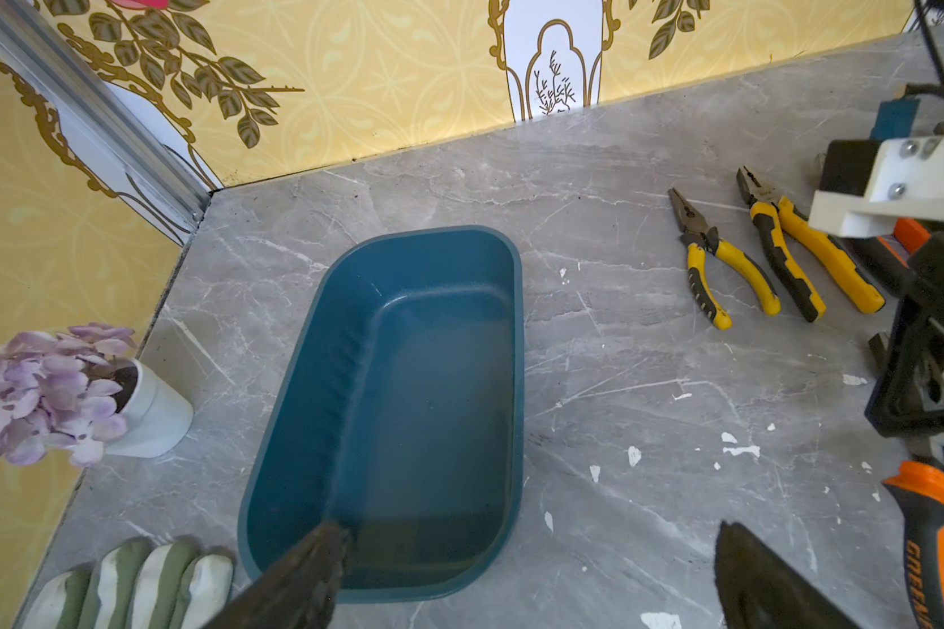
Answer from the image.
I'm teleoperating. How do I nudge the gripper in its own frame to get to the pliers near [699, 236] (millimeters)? right: 160, then up: 1, then forward: 283
